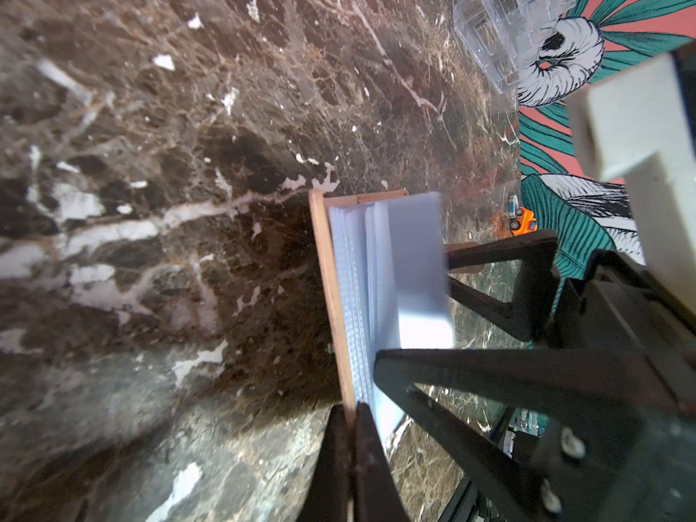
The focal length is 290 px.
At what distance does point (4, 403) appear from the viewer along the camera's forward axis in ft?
0.229

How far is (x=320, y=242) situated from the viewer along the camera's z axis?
0.090 metres

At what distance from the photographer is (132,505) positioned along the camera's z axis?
3.50 inches

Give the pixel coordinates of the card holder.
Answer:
(324,272)

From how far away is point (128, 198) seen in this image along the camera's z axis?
0.088 meters

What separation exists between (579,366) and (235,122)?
13.7 cm

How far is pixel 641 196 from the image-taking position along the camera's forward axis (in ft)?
0.345

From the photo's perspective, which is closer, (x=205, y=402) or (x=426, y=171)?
(x=205, y=402)

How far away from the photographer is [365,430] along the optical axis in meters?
0.080

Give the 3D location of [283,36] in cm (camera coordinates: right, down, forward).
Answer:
(-2.9, -9.6, 13.2)

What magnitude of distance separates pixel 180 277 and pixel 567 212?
712mm

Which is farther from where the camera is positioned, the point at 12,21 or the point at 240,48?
the point at 240,48

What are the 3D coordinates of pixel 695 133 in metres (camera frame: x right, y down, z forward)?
(0.100, -0.034, 0.082)

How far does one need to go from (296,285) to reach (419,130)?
172 millimetres

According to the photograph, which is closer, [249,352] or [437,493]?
[249,352]

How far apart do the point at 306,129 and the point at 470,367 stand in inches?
4.71

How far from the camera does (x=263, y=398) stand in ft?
0.400

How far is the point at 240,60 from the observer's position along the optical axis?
0.116m
